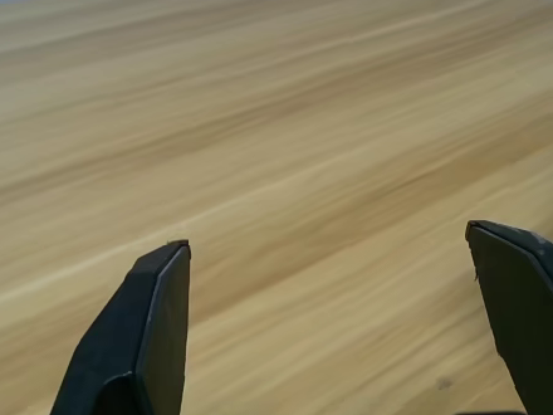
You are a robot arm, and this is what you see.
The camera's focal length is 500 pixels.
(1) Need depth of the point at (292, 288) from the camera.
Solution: Maybe 11.6 inches.
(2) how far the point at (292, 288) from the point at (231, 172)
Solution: The distance is about 4.7 inches.
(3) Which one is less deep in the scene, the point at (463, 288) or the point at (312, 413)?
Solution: Closer: the point at (312, 413)
